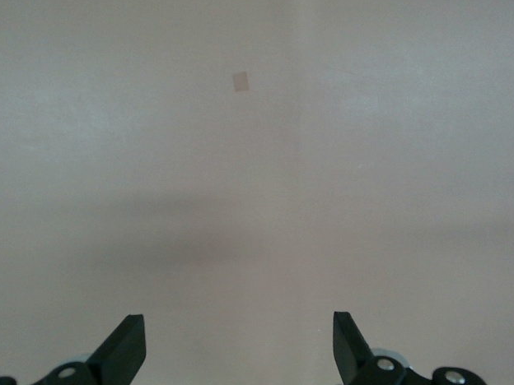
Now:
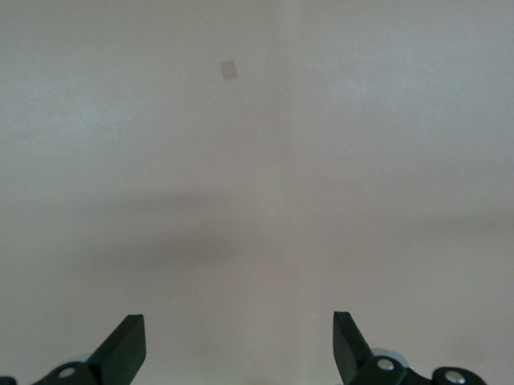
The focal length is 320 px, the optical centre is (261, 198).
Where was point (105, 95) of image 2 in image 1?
[115, 102]
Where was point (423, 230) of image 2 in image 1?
[431, 247]
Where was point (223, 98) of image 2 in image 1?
[234, 109]
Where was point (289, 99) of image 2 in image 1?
[300, 113]
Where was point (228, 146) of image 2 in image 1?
[237, 157]
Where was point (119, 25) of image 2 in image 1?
[132, 34]
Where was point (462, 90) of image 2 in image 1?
[473, 109]
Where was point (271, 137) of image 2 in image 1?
[281, 150]
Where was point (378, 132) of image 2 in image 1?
[388, 147]
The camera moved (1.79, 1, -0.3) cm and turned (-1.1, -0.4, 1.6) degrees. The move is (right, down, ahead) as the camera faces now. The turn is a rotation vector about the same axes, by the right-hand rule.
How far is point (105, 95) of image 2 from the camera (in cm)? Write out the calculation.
In image 1: (115, 102)
Lens distortion: small
Without the rotation = (115, 102) rotated by (1.1, 0.4, -1.6) degrees = (114, 100)
Shift in x = 114 - 105 = 9 px, too small to triangulate
Depth by eye: about 54.2 cm
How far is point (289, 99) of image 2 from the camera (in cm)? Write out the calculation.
In image 1: (300, 113)
Lens distortion: small
Without the rotation = (300, 113) rotated by (1.1, 0.4, -1.6) degrees = (300, 105)
Shift in x = 300 - 289 = 11 px
Pixels from centre = 300 - 261 = 39 px
Depth = (focal length * move right - pixels from centre * move ahead) / shift = (320 * 1.79 - 39 * (-0.3)) / 11 = (572.8 - (-11.7)) / 11 = 584.5 / 11 = 53.1 cm
